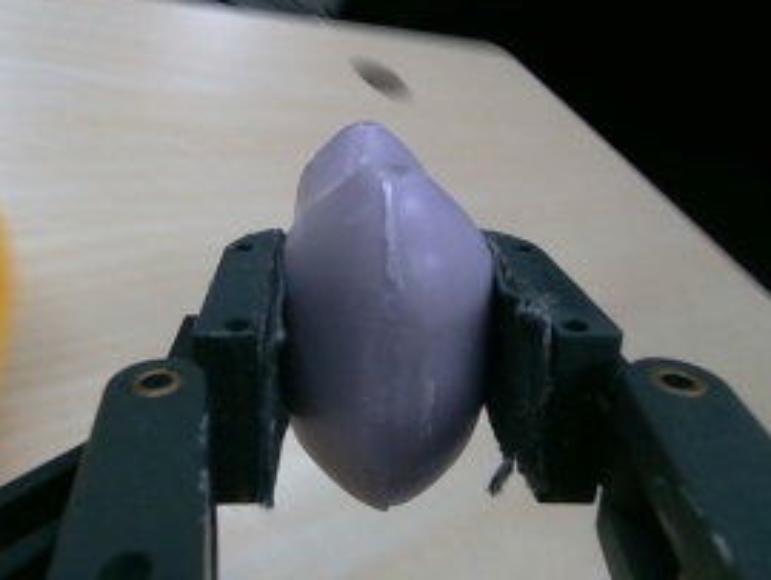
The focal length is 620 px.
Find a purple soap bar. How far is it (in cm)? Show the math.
Pixel: (389, 258)
Endpoints: (289, 315), (486, 315)
Span in the image = 486 − 289 = 197 px
Real span ≈ 2.7 cm
Depth = focal length × real span ÷ span in the image = 620 × 2.7 ÷ 197 = 8.5 cm
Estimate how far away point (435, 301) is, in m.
0.080
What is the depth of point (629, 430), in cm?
6.6
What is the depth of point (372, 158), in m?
0.091
